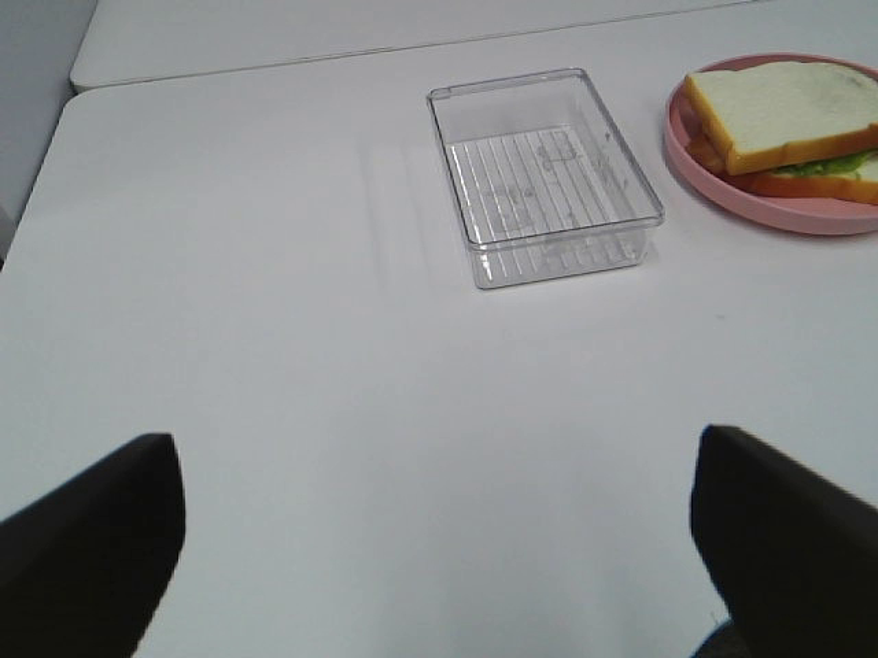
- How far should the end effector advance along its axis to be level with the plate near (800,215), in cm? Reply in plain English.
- Ignoring sideways offset, the plate near (800,215) is ahead of the fingertips along the gripper's axis by 35.9 cm.
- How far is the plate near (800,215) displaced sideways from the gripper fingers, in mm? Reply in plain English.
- To line the gripper up with the plate near (800,215), it needs to move 258 mm to the right.
